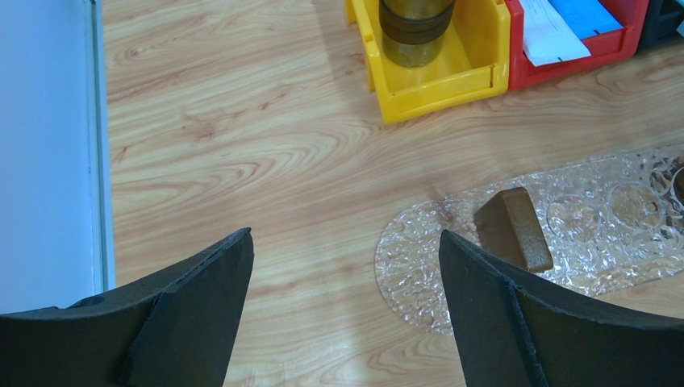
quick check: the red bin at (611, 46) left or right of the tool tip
right
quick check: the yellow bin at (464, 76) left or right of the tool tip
right
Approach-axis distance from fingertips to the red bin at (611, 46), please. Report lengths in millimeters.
roughly 223 millimeters
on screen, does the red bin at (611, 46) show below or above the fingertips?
above
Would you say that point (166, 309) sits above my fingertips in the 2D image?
no
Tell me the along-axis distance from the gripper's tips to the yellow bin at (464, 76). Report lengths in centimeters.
roughly 19.9 centimeters
